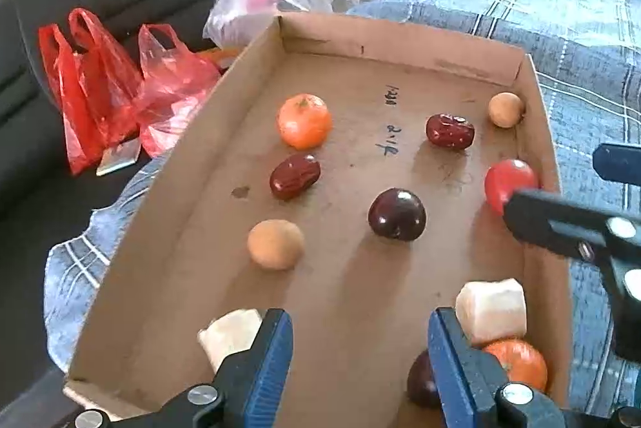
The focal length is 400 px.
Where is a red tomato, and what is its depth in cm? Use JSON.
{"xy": [509, 175], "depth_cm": 20.8}
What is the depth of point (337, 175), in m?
0.234
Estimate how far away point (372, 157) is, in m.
0.243
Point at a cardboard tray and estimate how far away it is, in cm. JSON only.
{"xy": [362, 294], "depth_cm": 19.2}
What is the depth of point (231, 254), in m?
0.203
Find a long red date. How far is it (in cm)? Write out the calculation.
Position in the image: (298, 172)
Endpoints: (271, 191), (316, 158)
Apparent size = √((316 - 271)² + (191 - 158)²) = 56 px
Physical size ≈ 3.1 cm
Depth = focal length · physical size / apparent size = 400 · 3.1 / 56 = 22.1 cm
